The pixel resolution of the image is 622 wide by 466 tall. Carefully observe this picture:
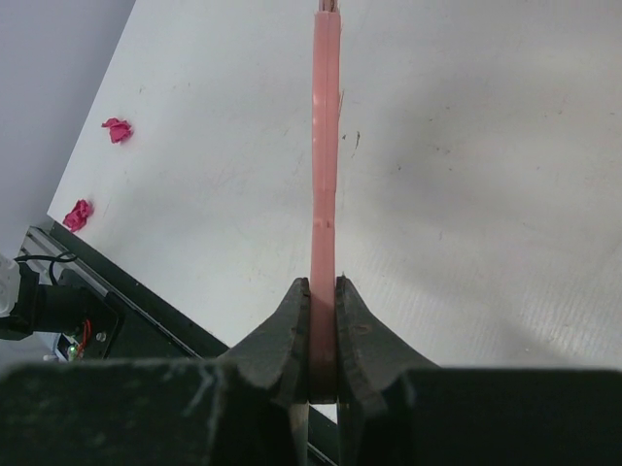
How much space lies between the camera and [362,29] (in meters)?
0.42

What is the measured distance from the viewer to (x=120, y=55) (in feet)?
2.49

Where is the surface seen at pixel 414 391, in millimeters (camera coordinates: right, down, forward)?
(8, 12, 32)

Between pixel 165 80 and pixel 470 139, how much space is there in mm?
490

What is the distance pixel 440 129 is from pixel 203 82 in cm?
36.3

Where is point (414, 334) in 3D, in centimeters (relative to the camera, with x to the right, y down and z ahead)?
(7.7, 7.6, 31.0)

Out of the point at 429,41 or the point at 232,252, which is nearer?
the point at 429,41

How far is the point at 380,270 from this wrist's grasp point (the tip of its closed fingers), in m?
0.20

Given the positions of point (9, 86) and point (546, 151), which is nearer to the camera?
point (546, 151)

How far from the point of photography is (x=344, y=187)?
15.13 inches

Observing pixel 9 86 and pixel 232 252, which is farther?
pixel 9 86

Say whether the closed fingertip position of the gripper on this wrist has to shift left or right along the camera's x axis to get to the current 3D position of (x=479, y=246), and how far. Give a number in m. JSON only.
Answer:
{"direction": "right", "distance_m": 0.117}

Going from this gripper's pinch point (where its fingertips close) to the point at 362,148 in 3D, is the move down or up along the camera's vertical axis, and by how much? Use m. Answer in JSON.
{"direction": "up", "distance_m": 0.097}

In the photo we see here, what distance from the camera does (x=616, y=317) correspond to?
0.784 ft

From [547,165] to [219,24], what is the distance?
1.585 ft

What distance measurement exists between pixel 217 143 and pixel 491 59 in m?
0.32

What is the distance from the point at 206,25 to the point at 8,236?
541mm

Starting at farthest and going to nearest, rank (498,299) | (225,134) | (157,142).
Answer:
(157,142) → (225,134) → (498,299)

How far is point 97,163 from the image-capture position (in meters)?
0.70

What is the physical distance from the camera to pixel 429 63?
0.36 meters

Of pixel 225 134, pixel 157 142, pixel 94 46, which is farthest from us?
pixel 94 46

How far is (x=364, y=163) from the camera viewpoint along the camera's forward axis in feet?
1.24

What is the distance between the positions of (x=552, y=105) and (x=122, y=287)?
0.53 metres

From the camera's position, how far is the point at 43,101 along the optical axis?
0.77 meters

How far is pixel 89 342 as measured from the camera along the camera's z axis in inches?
22.38

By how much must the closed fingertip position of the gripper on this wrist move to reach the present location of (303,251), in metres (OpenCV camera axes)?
(-0.011, -0.001, 0.244)

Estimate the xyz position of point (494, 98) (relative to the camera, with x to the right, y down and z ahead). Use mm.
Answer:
(142, -104, 319)
